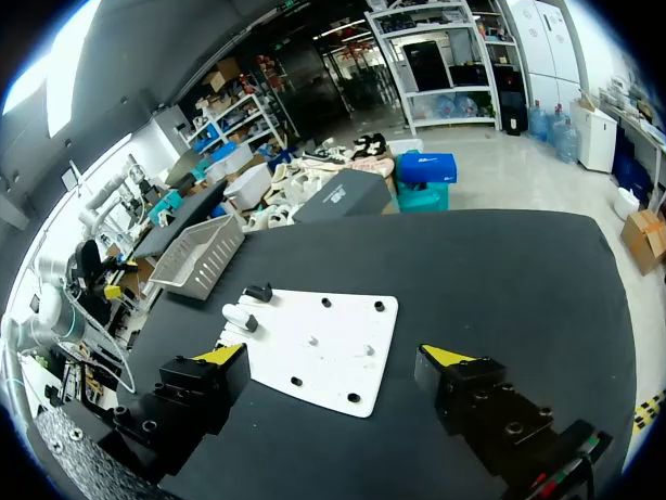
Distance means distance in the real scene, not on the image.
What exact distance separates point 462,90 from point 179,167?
4.513 m

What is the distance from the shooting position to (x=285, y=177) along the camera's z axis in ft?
3.827

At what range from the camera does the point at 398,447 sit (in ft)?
0.530

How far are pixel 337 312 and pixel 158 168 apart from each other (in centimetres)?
520.6

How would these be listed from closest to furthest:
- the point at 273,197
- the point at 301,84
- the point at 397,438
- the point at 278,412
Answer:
1. the point at 397,438
2. the point at 278,412
3. the point at 273,197
4. the point at 301,84

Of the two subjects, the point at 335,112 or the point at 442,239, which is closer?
the point at 442,239

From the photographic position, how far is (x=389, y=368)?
23.2 cm

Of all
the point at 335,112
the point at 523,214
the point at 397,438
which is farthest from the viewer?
the point at 335,112

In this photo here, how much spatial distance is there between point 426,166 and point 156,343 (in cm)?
140.0

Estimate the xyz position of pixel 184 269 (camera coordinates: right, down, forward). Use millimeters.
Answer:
(-517, 61, 678)

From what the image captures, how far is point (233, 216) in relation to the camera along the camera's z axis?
1.860ft

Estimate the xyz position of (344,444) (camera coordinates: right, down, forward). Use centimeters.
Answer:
(1.3, 21.2, 18.4)

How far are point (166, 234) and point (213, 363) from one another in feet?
5.284

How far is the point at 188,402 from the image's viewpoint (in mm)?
55

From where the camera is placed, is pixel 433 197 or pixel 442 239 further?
pixel 433 197

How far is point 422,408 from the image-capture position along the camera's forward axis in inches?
7.23

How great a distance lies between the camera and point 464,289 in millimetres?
260

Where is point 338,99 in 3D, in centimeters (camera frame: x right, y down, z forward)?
(11.6, -302.1, 385.6)

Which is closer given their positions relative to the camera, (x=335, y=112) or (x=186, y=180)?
(x=186, y=180)

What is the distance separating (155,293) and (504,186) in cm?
423.4

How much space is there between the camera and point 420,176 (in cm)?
116.9

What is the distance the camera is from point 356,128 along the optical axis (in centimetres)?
361.9

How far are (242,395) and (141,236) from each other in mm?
2972
